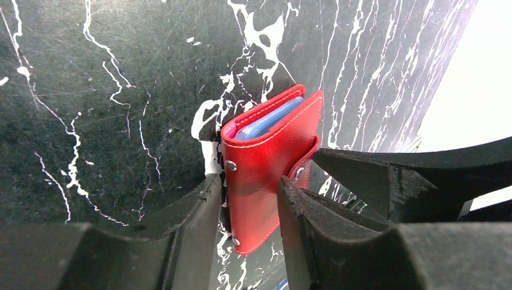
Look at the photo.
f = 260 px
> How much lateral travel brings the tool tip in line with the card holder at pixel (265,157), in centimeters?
For the card holder at pixel (265,157): 1.0 centimeters to the right.
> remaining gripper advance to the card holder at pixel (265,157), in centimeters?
That'd be 0.5 centimeters.
